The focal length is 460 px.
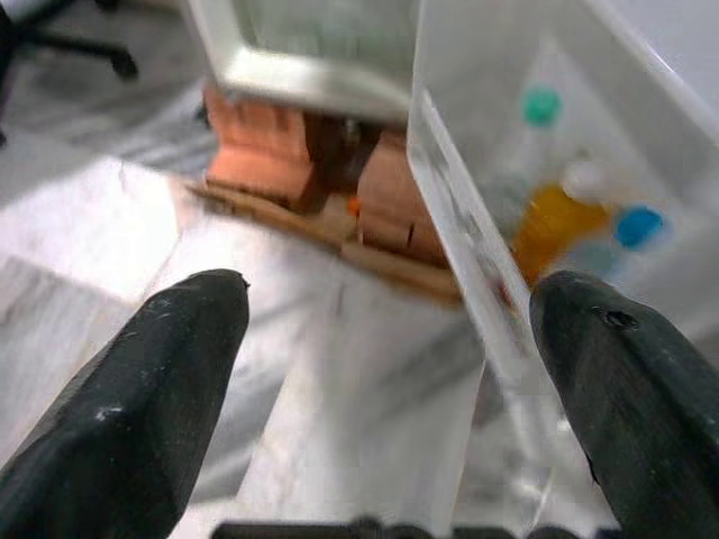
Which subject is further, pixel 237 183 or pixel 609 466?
pixel 237 183

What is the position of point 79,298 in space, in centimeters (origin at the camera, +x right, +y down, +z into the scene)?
(-53.2, 5.3, 86.2)

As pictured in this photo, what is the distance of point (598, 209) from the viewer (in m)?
0.363

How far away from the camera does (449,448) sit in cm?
71.7

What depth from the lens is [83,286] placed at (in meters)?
0.873

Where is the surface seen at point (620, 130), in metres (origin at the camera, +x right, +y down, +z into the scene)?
(0.198, -0.107, 0.350)

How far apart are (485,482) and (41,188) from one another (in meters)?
1.052

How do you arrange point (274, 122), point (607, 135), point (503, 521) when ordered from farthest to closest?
point (274, 122) > point (503, 521) > point (607, 135)

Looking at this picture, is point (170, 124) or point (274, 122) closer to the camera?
point (274, 122)

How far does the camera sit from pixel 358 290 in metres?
0.857

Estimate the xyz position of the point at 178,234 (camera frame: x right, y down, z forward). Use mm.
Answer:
(-368, -72, 918)

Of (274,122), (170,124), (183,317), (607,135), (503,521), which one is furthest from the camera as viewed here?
(170,124)

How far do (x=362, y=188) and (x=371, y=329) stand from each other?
0.251 metres

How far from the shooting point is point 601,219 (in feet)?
1.187

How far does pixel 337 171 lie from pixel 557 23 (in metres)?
0.614

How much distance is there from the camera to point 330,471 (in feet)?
2.329

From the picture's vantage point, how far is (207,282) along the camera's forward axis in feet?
0.283

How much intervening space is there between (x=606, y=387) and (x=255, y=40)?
0.863m

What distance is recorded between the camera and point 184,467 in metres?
0.071

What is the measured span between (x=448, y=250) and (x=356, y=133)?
54.9 cm

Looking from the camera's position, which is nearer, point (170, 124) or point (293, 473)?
point (293, 473)

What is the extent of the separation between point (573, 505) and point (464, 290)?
0.423m

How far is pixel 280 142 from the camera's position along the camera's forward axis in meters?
0.888
